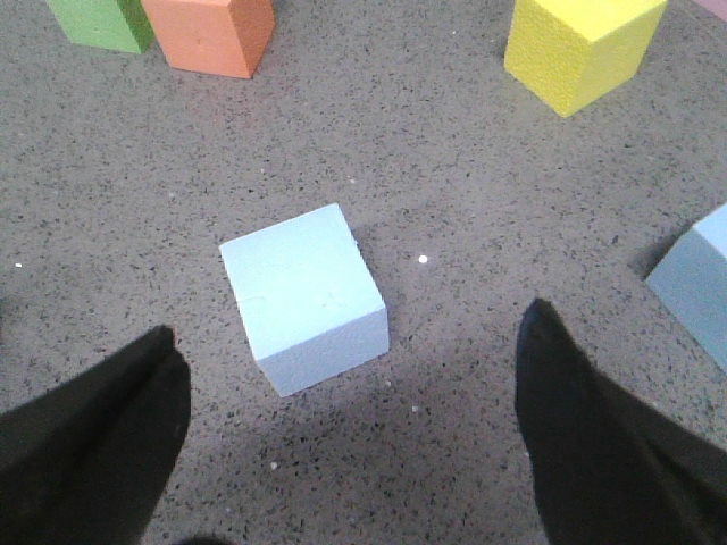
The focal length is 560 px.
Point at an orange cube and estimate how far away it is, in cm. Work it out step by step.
Location: (210, 36)
Opposite edges: (158, 39), (268, 39)
Size in the image = 268 - 158 = 110 px
Physical size ~ 7.4 cm
Depth = focal length * physical size / size in the image = 560 * 7.4 / 110 = 37.7 cm
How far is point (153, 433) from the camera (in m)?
0.09
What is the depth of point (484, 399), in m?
0.27
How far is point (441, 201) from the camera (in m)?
0.33
